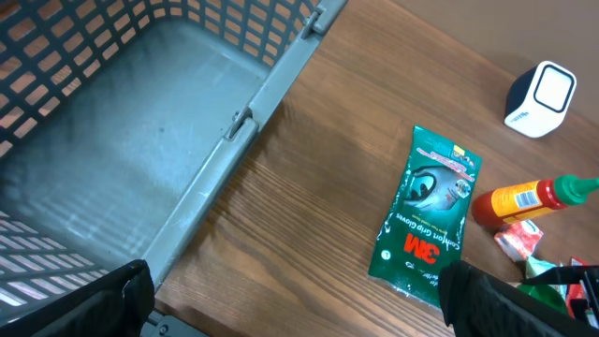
To line up with the green pouch, the gripper must shift right.
Ignoring sideways offset, the green pouch is ahead of the fingertips along the tool axis by 0.309 m.
